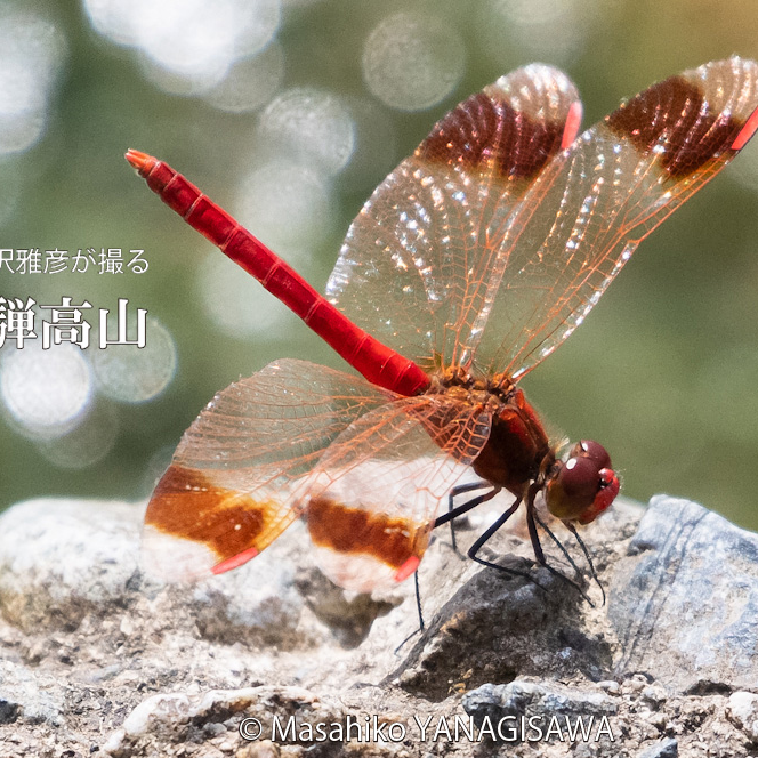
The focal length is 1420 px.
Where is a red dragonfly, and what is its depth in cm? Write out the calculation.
Pixel: (437, 327)
Edge pixels: (163, 578), (734, 57)
Apparent span = sqrt((734 - 163)^2 + (578 - 57)^2) = 773 px
Real span ≈ 4.5 cm
Depth = focal length * real span / apparent span = 1420 * 4.5 / 773 = 8.3 cm
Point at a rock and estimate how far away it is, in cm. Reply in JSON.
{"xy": [107, 578], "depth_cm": 8.4}
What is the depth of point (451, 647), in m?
0.076
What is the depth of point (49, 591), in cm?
8.4
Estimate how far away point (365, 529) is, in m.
0.076
